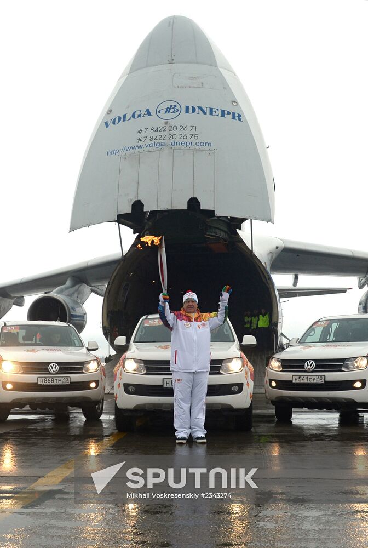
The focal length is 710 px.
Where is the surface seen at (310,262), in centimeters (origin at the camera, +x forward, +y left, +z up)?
(2059, -366, 34)

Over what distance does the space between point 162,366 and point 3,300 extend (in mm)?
13285

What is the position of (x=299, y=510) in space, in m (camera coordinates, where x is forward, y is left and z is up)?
(4.60, -0.75, -1.53)

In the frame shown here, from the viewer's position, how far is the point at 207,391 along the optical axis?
29.8 ft

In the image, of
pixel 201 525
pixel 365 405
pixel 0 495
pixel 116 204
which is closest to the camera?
pixel 201 525

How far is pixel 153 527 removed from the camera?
4.18 metres

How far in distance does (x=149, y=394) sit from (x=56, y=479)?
3.34 metres

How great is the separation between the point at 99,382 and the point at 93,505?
586 cm

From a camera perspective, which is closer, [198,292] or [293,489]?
[293,489]

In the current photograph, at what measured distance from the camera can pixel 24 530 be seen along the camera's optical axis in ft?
13.5

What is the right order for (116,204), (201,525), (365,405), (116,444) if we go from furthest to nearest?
(116,204), (365,405), (116,444), (201,525)

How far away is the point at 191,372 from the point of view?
8.59m

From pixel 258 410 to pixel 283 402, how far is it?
10.0 ft

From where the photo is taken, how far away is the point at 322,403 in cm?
970

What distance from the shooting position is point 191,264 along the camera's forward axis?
61.6 ft

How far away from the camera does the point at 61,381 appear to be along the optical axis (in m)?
10.2

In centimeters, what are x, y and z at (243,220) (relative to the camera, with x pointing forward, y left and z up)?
(1543, -129, 117)

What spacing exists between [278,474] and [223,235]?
10.3 m

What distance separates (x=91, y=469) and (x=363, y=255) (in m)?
14.6

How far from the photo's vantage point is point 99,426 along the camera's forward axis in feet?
33.2

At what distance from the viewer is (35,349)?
35.5ft

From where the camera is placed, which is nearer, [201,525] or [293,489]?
[201,525]

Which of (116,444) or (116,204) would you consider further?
(116,204)
